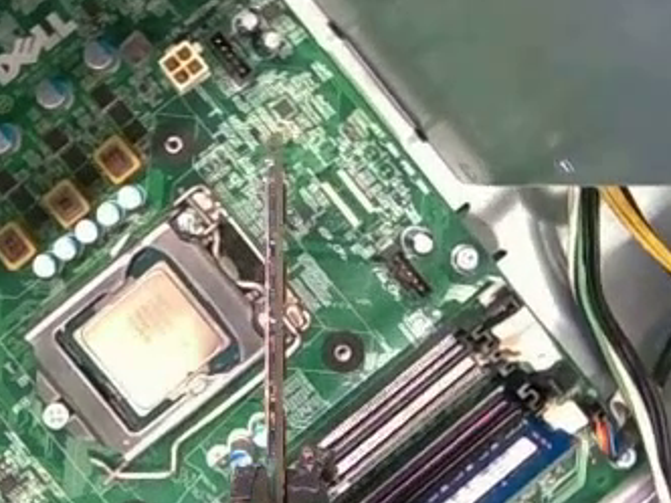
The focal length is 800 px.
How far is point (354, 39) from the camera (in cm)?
23.2
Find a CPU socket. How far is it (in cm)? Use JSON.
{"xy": [160, 332], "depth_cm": 21.9}
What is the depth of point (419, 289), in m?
0.222
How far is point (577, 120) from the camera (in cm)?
14.3
